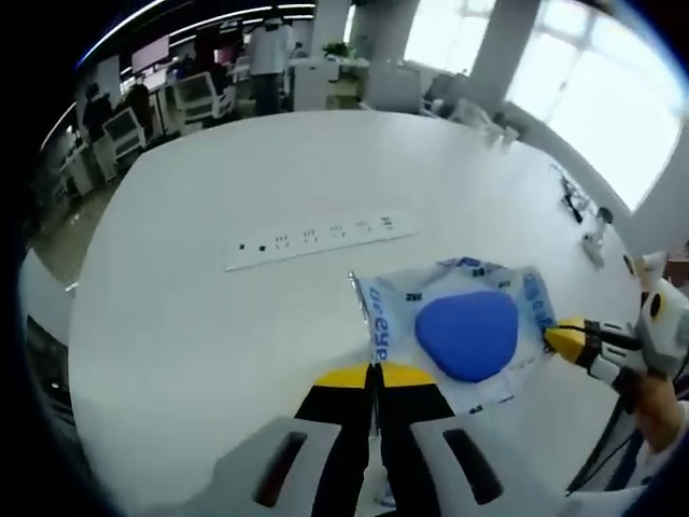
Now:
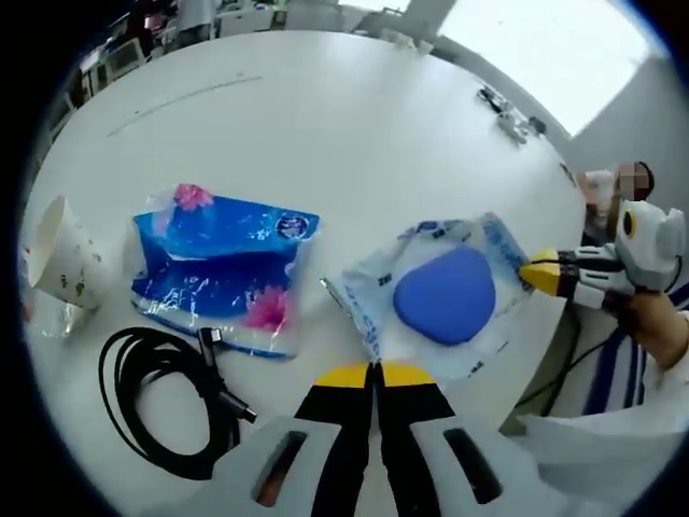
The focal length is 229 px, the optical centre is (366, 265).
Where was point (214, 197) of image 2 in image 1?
hidden
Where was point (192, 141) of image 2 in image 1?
hidden
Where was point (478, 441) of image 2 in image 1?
on the gripper
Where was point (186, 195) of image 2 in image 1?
hidden
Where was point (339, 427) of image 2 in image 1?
on the gripper
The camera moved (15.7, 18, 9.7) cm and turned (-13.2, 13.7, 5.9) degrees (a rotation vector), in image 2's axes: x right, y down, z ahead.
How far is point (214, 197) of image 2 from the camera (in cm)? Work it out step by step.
Match in image 1: hidden, so can't triangulate
Estimated depth: about 15.1 cm
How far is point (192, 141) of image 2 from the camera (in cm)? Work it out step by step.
Match in image 1: hidden, so can't triangulate
Estimated depth: about 16.8 cm
